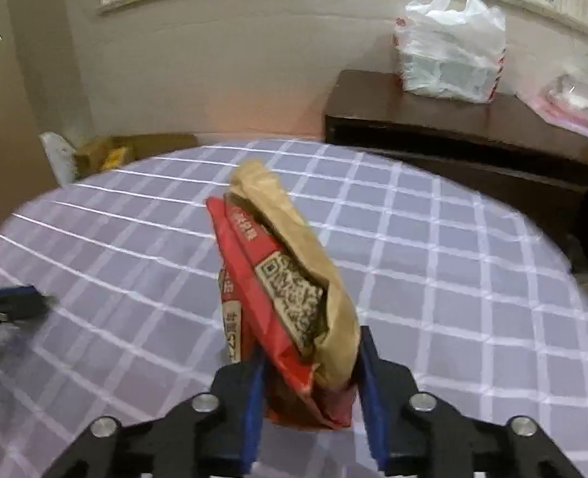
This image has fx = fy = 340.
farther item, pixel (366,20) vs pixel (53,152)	pixel (53,152)
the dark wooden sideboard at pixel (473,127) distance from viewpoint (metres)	0.55
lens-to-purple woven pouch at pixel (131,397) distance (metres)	not visible
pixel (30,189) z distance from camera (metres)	0.77
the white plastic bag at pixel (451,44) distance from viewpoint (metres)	0.59
